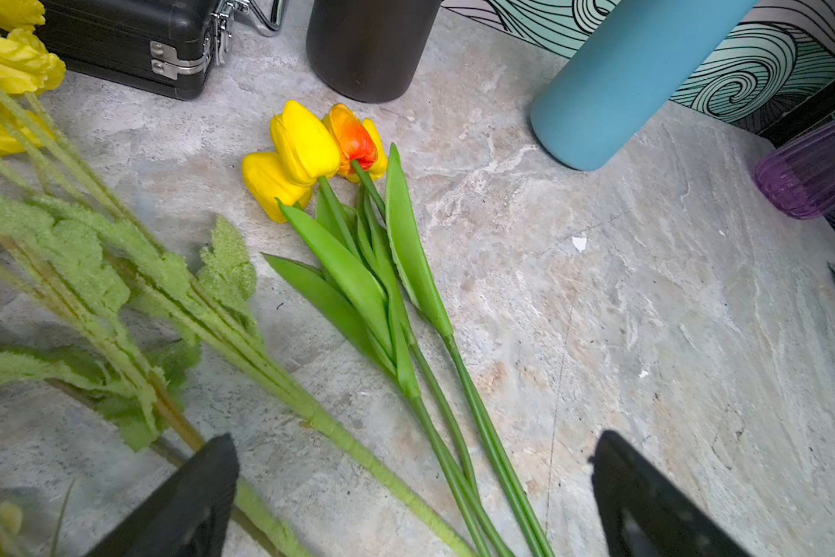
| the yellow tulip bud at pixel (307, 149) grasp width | 32 mm. |
